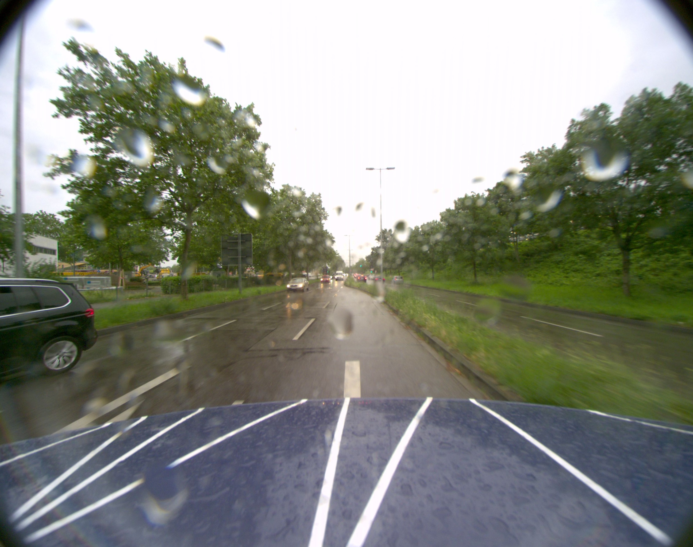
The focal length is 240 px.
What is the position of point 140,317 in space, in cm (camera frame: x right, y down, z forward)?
(-777, 156, 910)

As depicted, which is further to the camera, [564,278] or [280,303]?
[564,278]

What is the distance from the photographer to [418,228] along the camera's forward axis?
42069 mm

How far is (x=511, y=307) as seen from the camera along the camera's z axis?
50.2ft

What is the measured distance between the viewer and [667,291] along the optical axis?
12.6m

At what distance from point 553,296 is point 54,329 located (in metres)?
20.9

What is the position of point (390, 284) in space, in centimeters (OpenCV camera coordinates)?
(724, 138, 4120)

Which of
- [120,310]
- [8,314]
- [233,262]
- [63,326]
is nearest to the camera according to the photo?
[8,314]

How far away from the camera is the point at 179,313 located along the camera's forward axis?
10804 mm

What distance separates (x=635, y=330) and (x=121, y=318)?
1795 cm

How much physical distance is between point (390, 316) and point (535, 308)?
8.83 metres

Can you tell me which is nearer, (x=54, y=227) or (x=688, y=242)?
(x=688, y=242)

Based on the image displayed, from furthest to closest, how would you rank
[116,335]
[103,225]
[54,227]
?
1. [54,227]
2. [103,225]
3. [116,335]

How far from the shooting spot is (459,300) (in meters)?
16.1

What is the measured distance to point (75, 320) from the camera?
4.42 meters

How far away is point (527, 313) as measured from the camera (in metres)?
14.0

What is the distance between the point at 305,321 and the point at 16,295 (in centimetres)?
656

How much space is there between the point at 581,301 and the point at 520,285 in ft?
34.3

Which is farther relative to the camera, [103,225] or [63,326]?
[103,225]

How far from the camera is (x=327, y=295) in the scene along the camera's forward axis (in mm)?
20551

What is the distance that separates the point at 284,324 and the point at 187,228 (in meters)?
9.85

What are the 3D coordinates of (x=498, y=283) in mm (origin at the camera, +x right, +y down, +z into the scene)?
(16520, 820, 26677)

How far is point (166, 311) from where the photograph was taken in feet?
32.7
